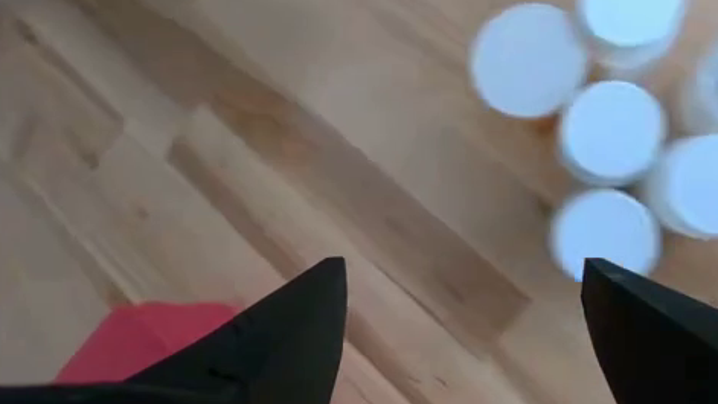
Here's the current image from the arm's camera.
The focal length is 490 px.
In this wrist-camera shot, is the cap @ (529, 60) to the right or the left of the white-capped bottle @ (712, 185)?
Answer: left
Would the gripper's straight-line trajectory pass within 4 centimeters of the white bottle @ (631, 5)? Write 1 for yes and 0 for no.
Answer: 0
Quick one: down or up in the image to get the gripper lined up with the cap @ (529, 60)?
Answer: up
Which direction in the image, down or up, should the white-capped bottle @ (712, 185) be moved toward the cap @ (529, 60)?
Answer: up
